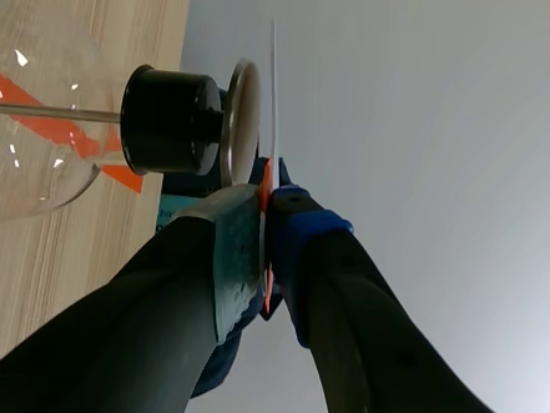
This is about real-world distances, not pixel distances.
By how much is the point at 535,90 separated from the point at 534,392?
94.2cm

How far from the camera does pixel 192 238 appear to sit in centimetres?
9.5

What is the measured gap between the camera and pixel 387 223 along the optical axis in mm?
1191

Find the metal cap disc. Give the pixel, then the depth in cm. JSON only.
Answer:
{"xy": [241, 120], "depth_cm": 16.2}

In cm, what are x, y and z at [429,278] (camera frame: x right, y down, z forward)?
(40.5, 19.0, 125.8)

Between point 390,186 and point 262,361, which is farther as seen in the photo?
point 262,361

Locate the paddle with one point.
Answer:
(276,84)

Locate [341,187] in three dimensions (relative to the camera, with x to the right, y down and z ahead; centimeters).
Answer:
(15.9, -4.5, 116.1)

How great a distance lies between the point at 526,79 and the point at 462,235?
398 millimetres

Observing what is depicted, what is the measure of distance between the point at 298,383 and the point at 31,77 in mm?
1407

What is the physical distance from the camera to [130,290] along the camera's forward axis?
3.11 inches

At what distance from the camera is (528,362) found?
136.1 cm

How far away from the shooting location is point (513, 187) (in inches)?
43.41

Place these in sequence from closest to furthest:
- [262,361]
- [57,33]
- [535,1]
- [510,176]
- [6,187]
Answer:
[6,187]
[57,33]
[535,1]
[510,176]
[262,361]

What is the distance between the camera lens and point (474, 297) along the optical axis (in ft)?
4.166

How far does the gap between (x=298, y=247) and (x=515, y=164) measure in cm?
112.3

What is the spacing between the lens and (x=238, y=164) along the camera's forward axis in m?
0.169

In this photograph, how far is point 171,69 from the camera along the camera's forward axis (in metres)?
0.562
